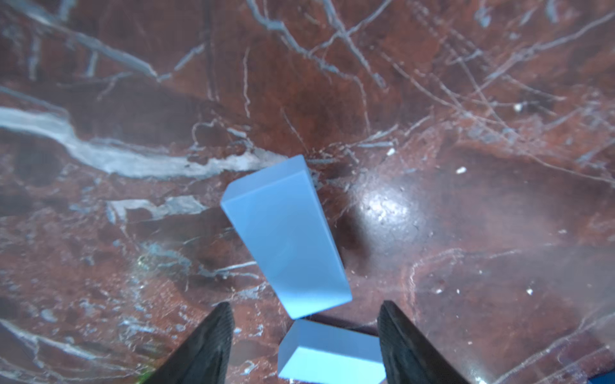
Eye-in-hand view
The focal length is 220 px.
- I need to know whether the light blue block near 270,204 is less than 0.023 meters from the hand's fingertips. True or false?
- False
